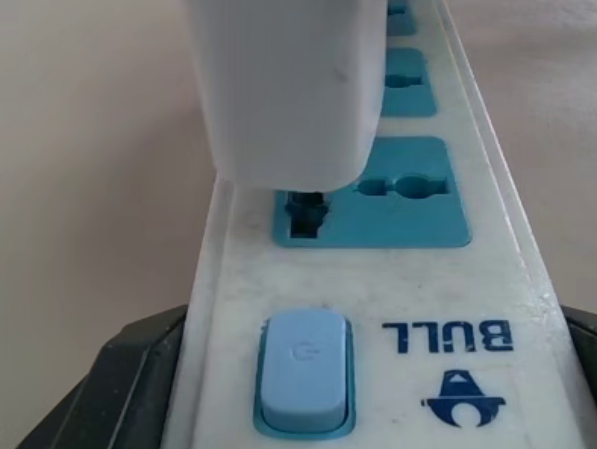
the spot at column 450, row 166 depth (from camera): 11.5 cm.
the spot at column 221, row 199 depth estimate: 11.3 cm.
camera-to-spot at column 393, row 129 distance: 12.6 cm.
